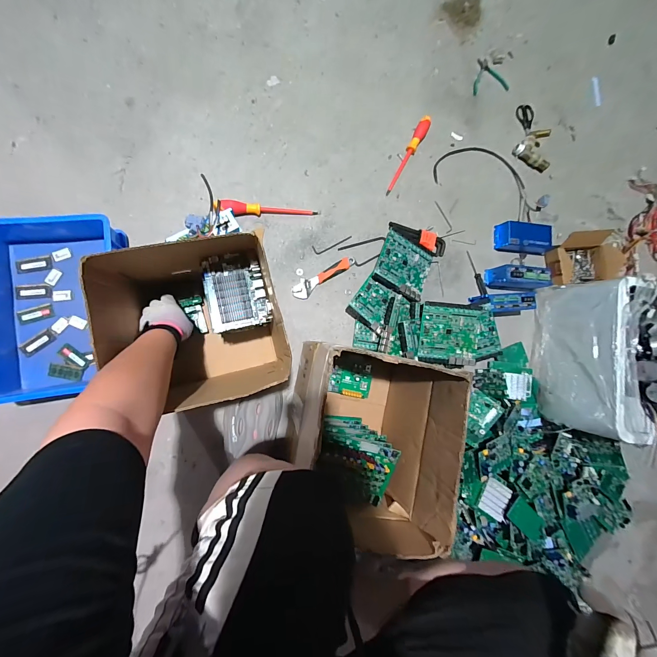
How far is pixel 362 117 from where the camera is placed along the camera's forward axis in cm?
82.4

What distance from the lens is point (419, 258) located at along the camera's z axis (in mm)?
831

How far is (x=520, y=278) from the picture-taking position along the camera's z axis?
84.1 centimetres

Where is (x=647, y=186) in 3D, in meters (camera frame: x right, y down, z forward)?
(0.978, -0.440, 0.964)

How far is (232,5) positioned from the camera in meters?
0.76

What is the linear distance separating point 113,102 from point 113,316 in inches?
22.32

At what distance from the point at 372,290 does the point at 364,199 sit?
0.837ft

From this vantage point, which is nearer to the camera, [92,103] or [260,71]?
[92,103]

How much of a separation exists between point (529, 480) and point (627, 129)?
1114mm

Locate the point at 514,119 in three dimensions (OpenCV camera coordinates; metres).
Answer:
(0.548, -0.622, 0.908)

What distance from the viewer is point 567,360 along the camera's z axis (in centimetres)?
84.1

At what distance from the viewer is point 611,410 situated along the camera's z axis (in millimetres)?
735

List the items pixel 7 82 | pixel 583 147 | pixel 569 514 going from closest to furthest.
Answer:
pixel 7 82, pixel 569 514, pixel 583 147

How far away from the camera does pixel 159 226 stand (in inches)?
28.15

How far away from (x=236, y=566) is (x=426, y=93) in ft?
3.62

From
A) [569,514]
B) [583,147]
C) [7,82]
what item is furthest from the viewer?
[583,147]

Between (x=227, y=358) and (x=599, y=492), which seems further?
(x=599, y=492)

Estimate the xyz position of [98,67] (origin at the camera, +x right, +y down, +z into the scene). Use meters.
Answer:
(-0.551, -0.625, 0.687)

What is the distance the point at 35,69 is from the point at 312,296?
0.82 m

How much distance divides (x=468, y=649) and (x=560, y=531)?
64.7 centimetres

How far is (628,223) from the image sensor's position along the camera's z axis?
95.3cm

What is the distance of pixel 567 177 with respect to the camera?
924mm

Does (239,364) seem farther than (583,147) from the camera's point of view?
No
